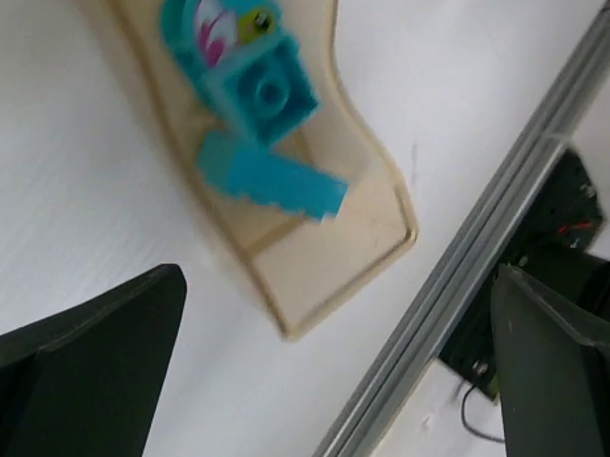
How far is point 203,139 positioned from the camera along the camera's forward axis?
0.240 meters

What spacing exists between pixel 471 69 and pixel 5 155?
10.26 inches

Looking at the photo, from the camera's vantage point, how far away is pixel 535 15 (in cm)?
34.2

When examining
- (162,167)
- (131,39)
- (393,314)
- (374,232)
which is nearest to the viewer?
(131,39)

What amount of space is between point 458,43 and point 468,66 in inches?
0.73

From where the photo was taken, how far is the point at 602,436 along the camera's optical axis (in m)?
0.075

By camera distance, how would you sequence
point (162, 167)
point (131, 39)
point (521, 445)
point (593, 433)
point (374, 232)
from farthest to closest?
1. point (374, 232)
2. point (162, 167)
3. point (131, 39)
4. point (521, 445)
5. point (593, 433)

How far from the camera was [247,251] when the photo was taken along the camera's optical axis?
27.0 centimetres

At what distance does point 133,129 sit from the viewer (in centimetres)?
22.3

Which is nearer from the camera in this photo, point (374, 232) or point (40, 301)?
point (40, 301)

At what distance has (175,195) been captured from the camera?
24.2cm

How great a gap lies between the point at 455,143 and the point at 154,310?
258 mm

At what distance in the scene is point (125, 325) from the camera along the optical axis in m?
0.112

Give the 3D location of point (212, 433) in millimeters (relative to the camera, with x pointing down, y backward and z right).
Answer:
(114, -294, -51)

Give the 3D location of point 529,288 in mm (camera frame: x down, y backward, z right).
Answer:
(14, -118, 52)

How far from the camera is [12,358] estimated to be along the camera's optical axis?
0.084 m

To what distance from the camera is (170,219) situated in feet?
0.801

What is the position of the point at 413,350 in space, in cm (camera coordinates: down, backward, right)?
(8.7, -36.8, 7.7)

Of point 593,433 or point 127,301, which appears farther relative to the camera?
point 127,301

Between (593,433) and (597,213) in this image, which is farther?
(597,213)

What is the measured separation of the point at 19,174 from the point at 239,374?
0.152m

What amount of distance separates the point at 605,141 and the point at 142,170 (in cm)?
38.2

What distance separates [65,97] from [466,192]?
254 millimetres
